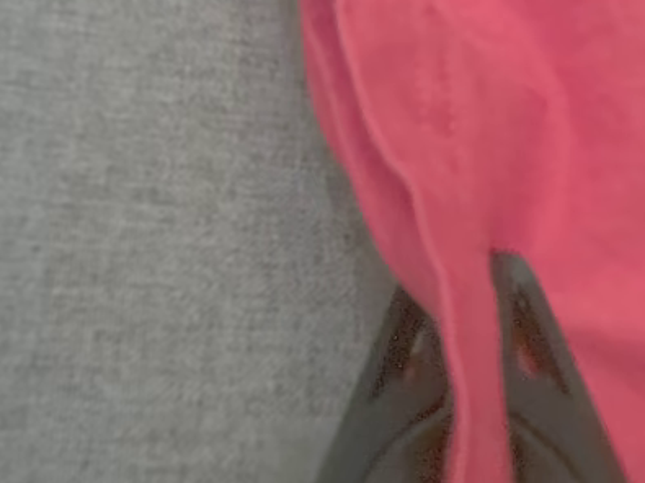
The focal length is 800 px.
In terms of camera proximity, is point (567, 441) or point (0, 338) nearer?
point (567, 441)

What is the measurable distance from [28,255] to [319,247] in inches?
1.50

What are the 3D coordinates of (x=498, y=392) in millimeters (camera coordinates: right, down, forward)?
(18, 16, 81)

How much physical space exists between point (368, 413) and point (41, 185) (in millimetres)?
61

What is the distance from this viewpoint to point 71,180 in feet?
0.383

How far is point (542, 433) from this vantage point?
0.074m

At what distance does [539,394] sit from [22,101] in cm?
8.3

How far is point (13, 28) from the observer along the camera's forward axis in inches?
4.89

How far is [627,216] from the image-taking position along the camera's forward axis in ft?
0.376

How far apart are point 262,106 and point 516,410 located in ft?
0.222

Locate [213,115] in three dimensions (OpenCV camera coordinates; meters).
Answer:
(-0.016, -0.019, 0.124)

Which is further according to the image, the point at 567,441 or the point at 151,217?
the point at 151,217

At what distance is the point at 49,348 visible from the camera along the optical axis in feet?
0.356

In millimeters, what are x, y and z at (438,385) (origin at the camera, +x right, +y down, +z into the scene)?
(12, 15, 81)

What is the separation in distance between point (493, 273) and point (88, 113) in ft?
0.211

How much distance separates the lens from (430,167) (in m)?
0.098

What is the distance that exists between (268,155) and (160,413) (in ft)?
0.131

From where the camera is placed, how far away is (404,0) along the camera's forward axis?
112 mm

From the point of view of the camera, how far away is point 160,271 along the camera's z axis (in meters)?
0.114

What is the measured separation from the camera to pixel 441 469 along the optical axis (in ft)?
0.248
